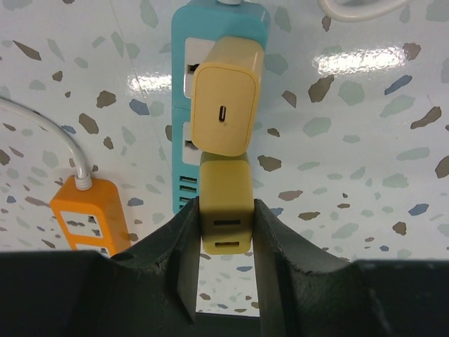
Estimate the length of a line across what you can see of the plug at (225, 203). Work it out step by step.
Actual size ≈ 2.5 cm
Edge pixels: (199, 203), (253, 203)
Size in the image = 253 - 199 = 54 px
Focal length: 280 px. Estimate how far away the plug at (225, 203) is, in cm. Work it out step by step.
Depth = focal length × actual size / size in the image = 280 × 2.5 / 54 = 13.0 cm
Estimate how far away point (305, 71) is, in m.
0.172
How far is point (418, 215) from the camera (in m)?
0.234
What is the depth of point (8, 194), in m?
0.294
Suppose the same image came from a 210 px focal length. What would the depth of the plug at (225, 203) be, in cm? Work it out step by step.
Depth = focal length × actual size / size in the image = 210 × 2.5 / 54 = 9.7 cm
